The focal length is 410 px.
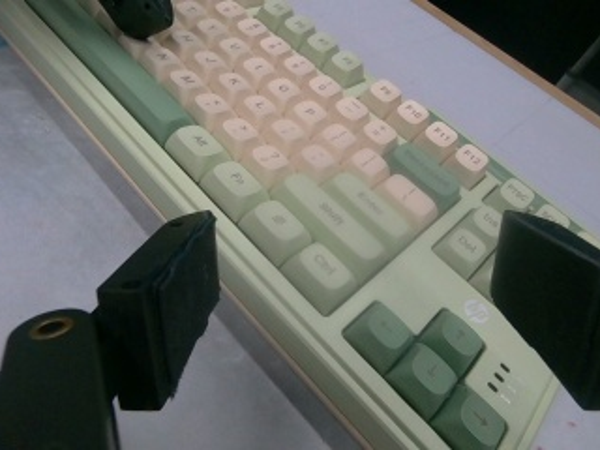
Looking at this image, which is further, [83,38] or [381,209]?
[83,38]

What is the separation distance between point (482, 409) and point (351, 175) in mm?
98

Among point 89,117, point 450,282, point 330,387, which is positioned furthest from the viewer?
point 89,117

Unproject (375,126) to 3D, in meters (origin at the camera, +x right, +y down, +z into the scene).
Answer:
(0.036, -0.047, 0.192)

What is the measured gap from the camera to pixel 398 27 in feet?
1.23

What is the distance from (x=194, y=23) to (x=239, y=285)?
15.0 centimetres

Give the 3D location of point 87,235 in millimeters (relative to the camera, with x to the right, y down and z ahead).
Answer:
(-79, 4, 156)

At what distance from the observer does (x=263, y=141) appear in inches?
6.87

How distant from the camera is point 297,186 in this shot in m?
0.16

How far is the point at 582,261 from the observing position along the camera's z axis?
0.07m

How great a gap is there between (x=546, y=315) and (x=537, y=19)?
1.76m

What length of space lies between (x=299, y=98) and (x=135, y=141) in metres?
0.08

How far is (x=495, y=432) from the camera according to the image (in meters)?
0.12

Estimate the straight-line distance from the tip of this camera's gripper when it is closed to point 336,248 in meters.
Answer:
0.04

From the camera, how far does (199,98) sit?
17.7 cm

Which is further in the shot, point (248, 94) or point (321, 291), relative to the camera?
point (248, 94)

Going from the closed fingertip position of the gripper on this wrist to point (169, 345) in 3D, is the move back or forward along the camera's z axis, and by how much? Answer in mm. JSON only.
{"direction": "back", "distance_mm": 39}

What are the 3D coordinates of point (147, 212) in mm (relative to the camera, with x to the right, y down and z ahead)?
(-62, -5, 169)

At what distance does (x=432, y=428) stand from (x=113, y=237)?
0.13 metres

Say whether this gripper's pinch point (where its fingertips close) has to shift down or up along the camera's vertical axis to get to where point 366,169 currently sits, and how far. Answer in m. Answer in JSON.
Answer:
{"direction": "up", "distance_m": 0.033}

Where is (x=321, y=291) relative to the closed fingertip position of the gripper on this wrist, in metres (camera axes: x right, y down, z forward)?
(-0.008, 0.014, 0.024)

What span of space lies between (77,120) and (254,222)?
0.10m

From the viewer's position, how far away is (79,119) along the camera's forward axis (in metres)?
0.18

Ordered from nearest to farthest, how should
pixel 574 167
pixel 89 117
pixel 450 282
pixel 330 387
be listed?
pixel 330 387
pixel 450 282
pixel 89 117
pixel 574 167

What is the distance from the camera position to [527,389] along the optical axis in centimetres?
13.5

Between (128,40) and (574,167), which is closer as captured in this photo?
(128,40)

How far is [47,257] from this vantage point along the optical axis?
146 millimetres
